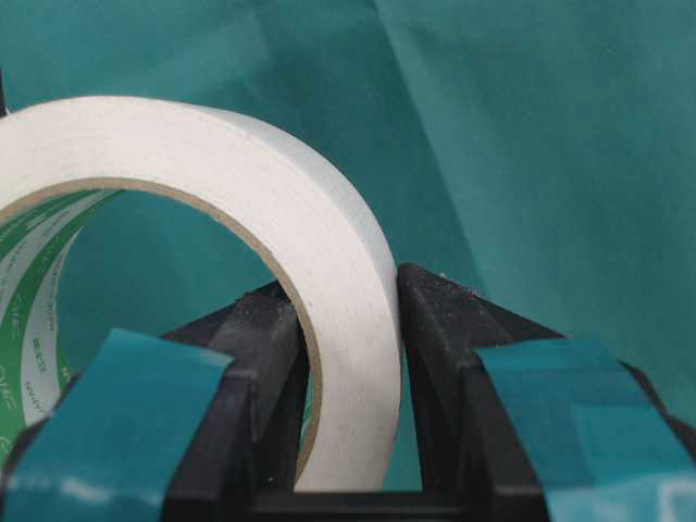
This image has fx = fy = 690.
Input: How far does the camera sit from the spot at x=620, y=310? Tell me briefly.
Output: In camera coordinates, the spot at x=620, y=310 has a depth of 299 mm.
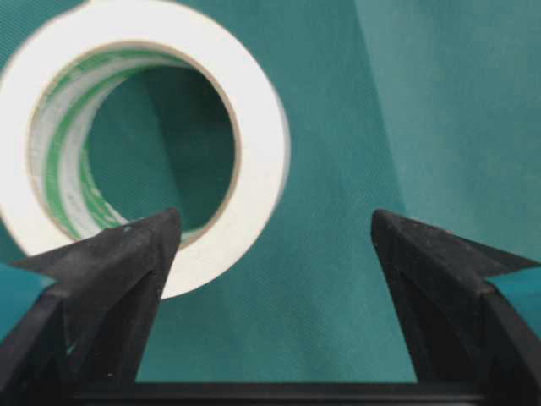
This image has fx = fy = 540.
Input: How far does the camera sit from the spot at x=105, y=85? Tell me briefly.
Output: In camera coordinates, the spot at x=105, y=85 has a depth of 217 mm.
